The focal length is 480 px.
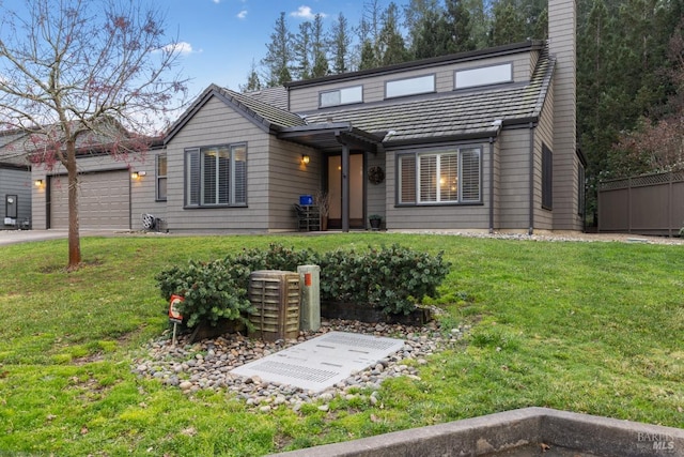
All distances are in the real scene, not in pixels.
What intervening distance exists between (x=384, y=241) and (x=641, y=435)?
6.43 m

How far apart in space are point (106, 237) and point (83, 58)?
200 inches

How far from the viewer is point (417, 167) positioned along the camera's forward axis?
38.2 ft

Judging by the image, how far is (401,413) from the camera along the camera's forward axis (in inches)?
110

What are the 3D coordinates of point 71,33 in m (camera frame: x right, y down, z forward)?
(-4.38, -3.15, 7.74)

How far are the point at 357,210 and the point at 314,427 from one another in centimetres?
1172

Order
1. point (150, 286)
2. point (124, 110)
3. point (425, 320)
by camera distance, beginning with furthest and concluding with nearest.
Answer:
point (124, 110)
point (150, 286)
point (425, 320)

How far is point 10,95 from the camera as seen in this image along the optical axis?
7.55 metres

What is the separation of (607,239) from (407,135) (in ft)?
16.5

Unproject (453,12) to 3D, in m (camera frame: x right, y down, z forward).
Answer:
(5.83, -11.28, 24.98)

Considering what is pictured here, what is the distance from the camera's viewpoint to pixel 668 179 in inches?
521

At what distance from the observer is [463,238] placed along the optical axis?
30.1 feet

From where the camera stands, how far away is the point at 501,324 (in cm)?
450

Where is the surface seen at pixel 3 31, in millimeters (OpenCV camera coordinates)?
(-5371, -3122, 7594)

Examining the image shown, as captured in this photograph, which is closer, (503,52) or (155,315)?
(155,315)

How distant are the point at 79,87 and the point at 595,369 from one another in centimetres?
811

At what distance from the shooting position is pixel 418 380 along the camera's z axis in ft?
10.8

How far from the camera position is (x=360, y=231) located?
467 inches

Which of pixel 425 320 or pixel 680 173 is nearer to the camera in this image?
pixel 425 320

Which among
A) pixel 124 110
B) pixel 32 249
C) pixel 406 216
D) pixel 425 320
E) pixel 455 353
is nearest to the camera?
pixel 455 353

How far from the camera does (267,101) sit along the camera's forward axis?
1700 centimetres

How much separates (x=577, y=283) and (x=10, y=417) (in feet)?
18.3

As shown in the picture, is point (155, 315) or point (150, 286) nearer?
point (155, 315)
